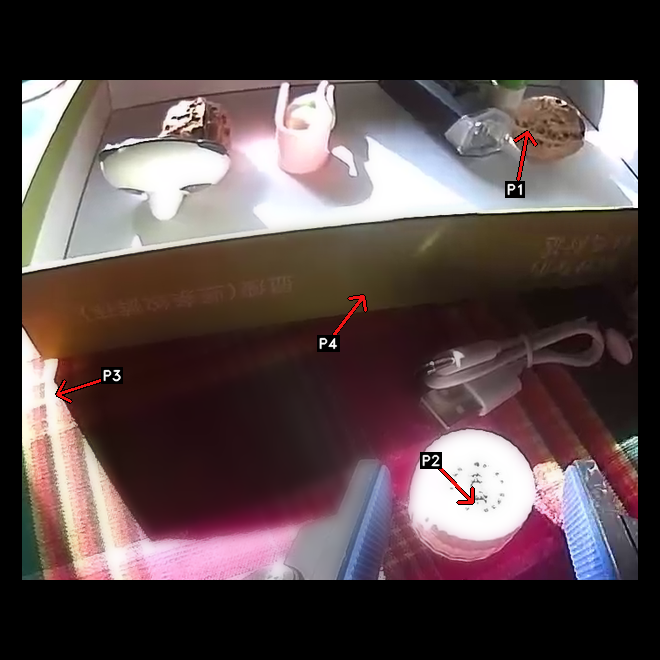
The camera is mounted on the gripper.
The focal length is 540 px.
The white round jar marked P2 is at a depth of 106mm.
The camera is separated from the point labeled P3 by 143mm.
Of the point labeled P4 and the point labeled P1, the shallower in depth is the point labeled P4.
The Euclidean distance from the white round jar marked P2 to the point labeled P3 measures 118mm.
